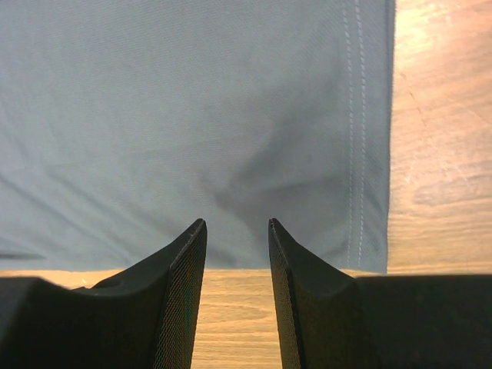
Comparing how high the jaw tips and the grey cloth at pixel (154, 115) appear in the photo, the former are lower.
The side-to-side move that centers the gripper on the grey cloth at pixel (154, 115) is 5.3 centimeters to the left.
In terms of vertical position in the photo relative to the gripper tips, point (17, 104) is further up.
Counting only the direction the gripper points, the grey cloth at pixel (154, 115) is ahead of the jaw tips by 7.7 centimeters.
